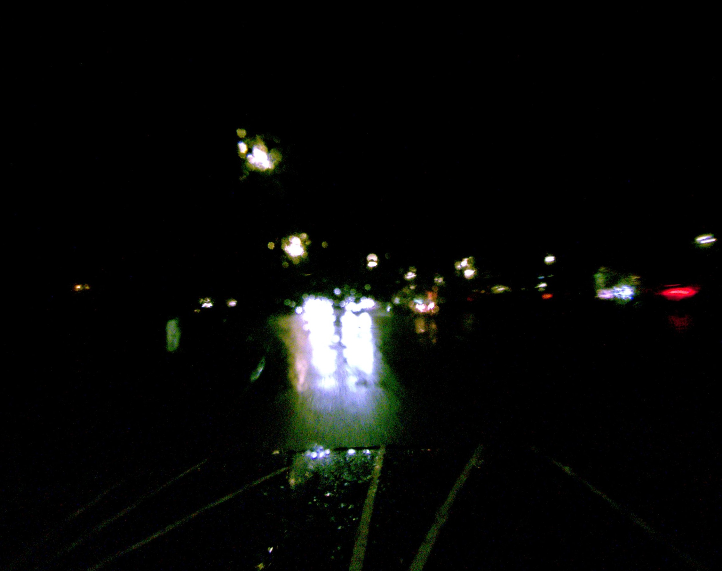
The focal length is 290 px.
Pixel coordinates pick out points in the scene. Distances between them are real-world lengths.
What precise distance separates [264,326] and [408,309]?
33.3 ft

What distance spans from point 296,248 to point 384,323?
32.6 metres

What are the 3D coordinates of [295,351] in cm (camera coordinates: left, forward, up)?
(218, 985, -221)

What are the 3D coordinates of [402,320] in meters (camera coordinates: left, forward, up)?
(-2.61, 18.22, -2.21)

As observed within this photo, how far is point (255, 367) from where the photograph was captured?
7391 mm

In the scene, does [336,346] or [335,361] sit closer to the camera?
[335,361]

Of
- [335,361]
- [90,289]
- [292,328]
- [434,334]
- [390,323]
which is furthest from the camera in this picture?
[90,289]

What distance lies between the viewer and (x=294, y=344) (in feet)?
38.3

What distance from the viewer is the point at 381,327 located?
14602 mm

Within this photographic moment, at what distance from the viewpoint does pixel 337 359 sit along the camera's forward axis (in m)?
8.12

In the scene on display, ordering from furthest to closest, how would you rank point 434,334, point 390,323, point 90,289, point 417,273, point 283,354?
point 90,289, point 417,273, point 390,323, point 434,334, point 283,354

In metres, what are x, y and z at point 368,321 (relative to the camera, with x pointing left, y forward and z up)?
(-0.50, 19.61, -2.40)

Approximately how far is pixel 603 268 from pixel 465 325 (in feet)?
25.9

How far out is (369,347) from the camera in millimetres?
9617

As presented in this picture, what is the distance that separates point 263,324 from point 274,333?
22.9 feet

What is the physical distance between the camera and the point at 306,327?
60.4 feet

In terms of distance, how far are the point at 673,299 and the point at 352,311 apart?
25183 mm

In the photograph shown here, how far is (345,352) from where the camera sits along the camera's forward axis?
30.7 feet

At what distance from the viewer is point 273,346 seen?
450 inches

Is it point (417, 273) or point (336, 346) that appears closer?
point (336, 346)

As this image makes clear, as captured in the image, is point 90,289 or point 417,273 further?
point 90,289

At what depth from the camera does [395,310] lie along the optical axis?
22.0m

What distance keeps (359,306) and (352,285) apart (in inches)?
1396
